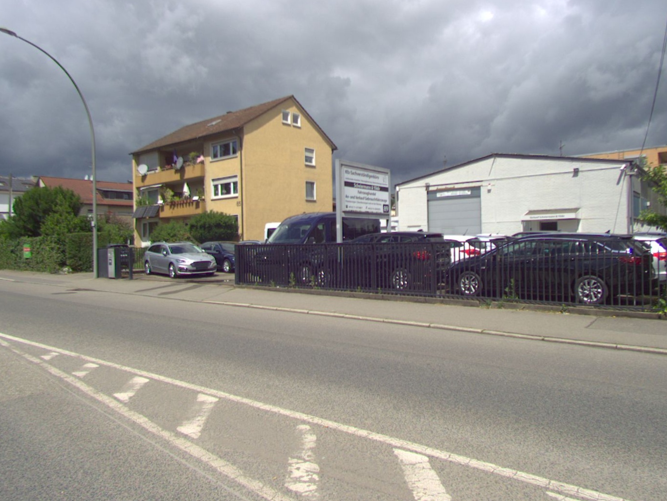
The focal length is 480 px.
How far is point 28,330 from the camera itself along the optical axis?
28.3 feet

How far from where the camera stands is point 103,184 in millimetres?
69479

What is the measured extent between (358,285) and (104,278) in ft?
45.1

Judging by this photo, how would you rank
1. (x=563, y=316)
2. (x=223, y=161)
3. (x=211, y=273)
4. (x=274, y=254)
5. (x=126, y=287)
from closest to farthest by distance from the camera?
(x=563, y=316) → (x=274, y=254) → (x=126, y=287) → (x=211, y=273) → (x=223, y=161)

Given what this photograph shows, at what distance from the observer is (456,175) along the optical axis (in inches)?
1296

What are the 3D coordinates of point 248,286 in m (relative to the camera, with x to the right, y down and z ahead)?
(-2.65, 1.09, 15.15)

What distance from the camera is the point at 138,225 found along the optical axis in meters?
42.3

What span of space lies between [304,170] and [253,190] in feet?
18.8

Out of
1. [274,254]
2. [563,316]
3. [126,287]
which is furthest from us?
[126,287]

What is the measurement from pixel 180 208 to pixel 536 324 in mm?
33519

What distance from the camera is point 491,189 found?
103 feet

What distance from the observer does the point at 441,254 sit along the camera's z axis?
36.5 ft

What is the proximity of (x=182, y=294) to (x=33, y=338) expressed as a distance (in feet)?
24.4

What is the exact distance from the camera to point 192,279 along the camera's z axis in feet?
65.5

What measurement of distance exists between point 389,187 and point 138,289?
31.0 ft

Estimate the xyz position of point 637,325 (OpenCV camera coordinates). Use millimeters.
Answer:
(5088, 1212, 8098)

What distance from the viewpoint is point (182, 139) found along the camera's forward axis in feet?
126

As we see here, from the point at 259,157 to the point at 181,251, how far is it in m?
13.7

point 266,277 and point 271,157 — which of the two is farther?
point 271,157

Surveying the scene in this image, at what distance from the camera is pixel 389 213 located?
51.4ft

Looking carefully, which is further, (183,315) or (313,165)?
(313,165)

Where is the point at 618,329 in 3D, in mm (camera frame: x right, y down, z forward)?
(4651, 1252, 7886)

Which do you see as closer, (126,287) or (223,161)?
(126,287)
